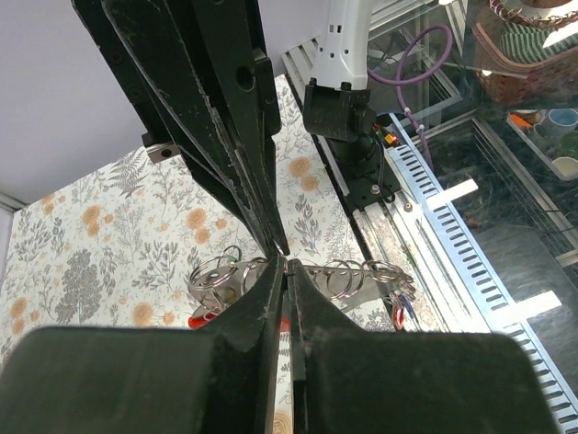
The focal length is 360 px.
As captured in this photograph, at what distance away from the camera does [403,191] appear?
0.52 meters

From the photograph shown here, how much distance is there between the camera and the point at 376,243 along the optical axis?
1.662ft

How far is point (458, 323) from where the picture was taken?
422mm

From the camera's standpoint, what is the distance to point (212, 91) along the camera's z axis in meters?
0.15

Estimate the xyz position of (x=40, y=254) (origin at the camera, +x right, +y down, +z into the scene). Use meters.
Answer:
(-0.514, 0.077, 0.733)

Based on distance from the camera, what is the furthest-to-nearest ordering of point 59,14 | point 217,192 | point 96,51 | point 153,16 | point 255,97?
1. point 96,51
2. point 59,14
3. point 217,192
4. point 255,97
5. point 153,16

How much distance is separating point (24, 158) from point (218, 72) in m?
0.85

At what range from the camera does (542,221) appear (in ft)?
1.44

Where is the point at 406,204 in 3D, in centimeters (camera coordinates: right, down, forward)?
(16.8, -1.8, 50.9)

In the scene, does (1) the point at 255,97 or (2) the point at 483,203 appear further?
(2) the point at 483,203

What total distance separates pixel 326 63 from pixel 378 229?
23.2 cm

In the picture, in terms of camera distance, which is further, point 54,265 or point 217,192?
point 54,265

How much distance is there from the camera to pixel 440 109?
56.3 cm

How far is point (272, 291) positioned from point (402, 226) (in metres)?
0.43

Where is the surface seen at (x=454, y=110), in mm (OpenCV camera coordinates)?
(258, -165, 554)

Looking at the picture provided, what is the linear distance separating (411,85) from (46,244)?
0.78m

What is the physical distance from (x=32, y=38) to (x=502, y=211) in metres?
0.79

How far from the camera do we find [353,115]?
1.488 ft

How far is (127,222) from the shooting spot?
2.253ft

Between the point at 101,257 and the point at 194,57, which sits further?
the point at 101,257

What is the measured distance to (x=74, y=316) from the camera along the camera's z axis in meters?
0.63

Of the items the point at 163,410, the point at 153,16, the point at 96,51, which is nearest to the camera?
the point at 163,410

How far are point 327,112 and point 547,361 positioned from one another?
1.236 ft
